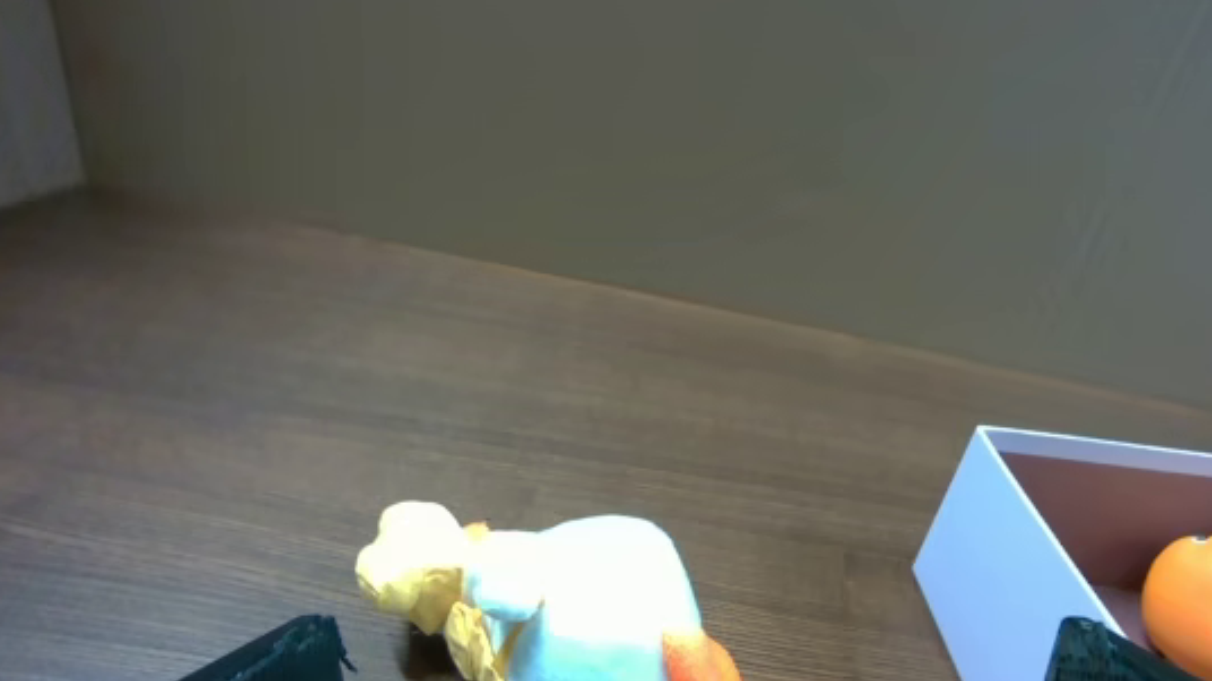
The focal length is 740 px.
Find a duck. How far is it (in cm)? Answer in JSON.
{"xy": [575, 654], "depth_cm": 23.5}
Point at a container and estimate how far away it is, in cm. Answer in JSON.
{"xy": [1005, 621], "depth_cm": 29.7}
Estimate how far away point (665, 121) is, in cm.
56.1
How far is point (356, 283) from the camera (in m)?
0.549
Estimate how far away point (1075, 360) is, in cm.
63.1
